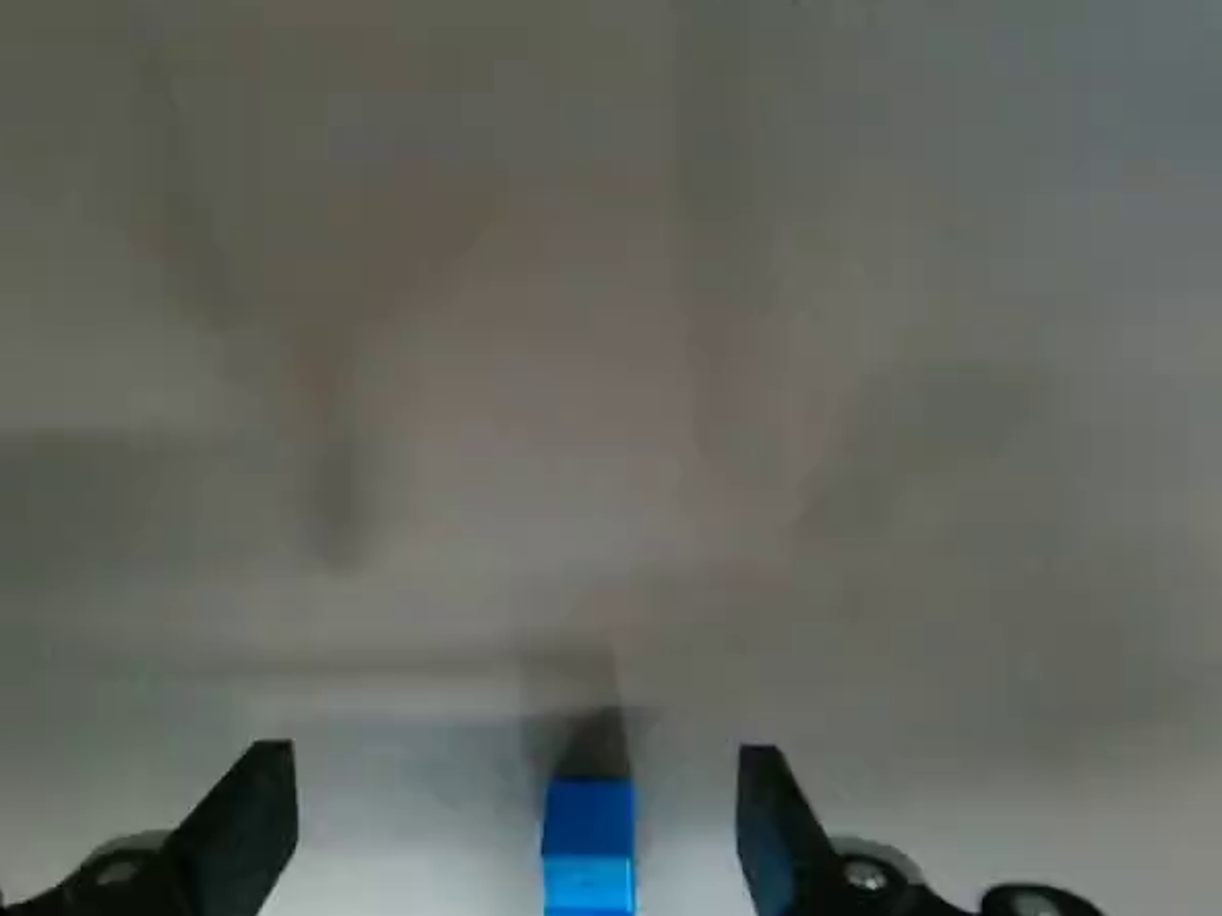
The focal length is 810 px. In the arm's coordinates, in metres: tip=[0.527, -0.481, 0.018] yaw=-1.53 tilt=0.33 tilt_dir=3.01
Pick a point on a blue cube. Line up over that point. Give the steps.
Blue cube: pixel (590, 873)
Going straight down, the gripper lands at: (531, 705)
Offset right in the image ≈ 0.013 m
Offset up in the image ≈ -0.023 m
Image right, in the arm's axes = (cos(yaw), sin(yaw)) = (cos(-1.53), sin(-1.53)) = (0.041, -0.999)
Image up, in the arm's axes = (-sin(yaw), cos(yaw)) = (0.999, 0.041)
Move = offset right × image right + offset up × image up = 0.013 × (0.041, -0.999) + (-0.023) × (0.999, 0.041) = (-0.022, -0.014) m
New position = tip + move = (0.527, -0.481) + (-0.022, -0.014) = (0.505, -0.495) m
Distance to move = √((-0.022)² + (-0.014)²) = 0.026 m
Already lined up (within 0.02 m)? 0.026 ≥ 0.02, so no
